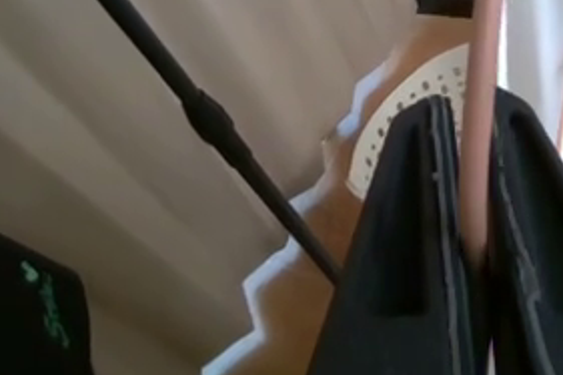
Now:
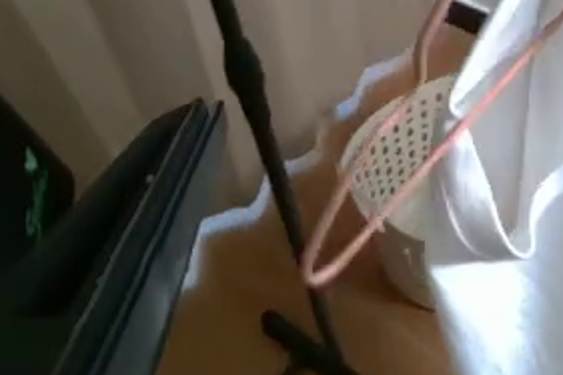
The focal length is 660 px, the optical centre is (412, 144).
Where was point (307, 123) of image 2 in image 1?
[311, 154]
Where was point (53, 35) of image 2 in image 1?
[40, 143]
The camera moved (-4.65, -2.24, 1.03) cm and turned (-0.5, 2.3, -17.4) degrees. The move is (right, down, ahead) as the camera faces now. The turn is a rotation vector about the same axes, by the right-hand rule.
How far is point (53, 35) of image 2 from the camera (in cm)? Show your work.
In image 1: (40, 143)
Lens distortion: small
With the camera's turn undone = (40, 143) rotated by (0.5, -2.3, 17.4) degrees = (23, 19)
Disparity in x = 23 - 53 = -30 px
Pixels from centre = 23 - 412 = -389 px
Depth = (focal length * move right - pixels from centre * move ahead) / disparity = (660 * (-4.65) - (-389) * 1.03) / (-30) = (-3069 - (-400.67)) / (-30) = -2668.33 / (-30) = 88.9 cm
